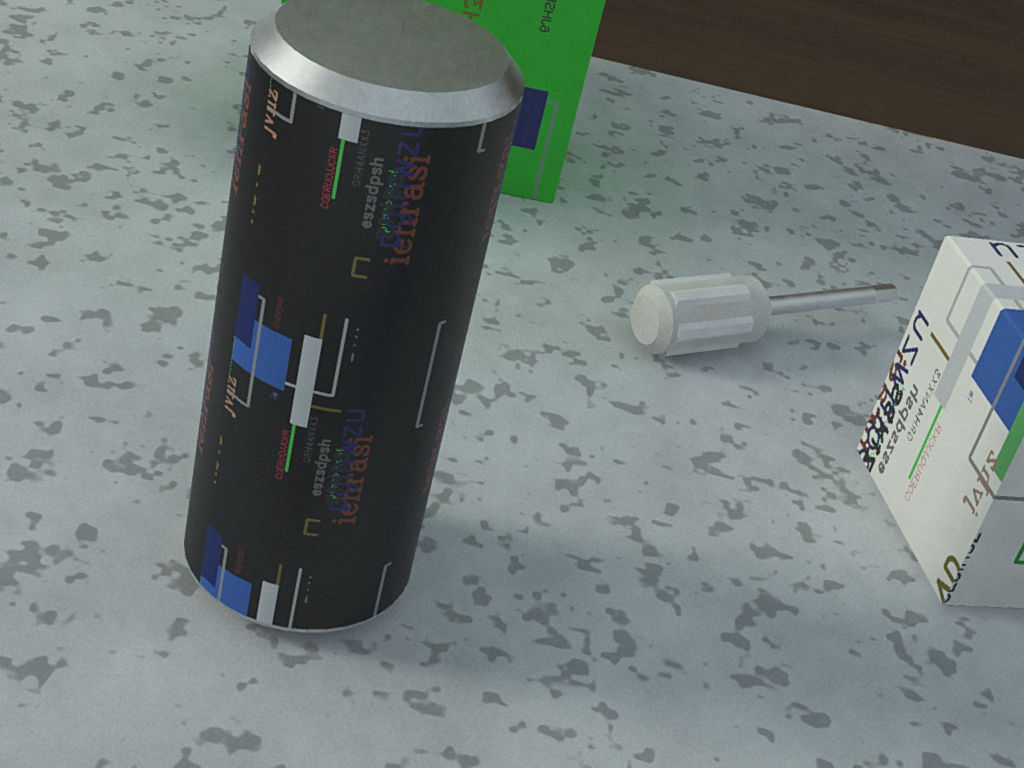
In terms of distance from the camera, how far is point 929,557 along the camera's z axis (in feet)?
1.411

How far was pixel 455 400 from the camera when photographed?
45.2 centimetres

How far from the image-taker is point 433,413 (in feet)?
1.117

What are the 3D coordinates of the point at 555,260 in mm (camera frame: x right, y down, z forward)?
(14, -40, 530)

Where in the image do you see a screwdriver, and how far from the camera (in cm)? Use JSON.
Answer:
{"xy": [727, 310], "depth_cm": 49.0}

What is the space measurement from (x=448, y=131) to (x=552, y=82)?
0.249 metres

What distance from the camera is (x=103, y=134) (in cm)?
53.4

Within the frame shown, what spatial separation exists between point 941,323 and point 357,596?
17.7 cm

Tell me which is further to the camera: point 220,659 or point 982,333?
point 982,333

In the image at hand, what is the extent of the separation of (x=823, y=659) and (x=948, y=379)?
0.085 metres

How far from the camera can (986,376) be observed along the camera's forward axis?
16.13 inches

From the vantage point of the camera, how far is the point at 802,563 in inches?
16.74

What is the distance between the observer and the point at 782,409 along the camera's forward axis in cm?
48.5

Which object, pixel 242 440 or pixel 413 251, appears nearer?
pixel 413 251

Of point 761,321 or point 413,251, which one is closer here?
point 413,251

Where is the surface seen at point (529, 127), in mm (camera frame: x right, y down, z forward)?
(6, -86, 545)

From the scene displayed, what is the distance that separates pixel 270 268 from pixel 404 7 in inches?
2.33

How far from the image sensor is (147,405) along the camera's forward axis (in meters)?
0.421
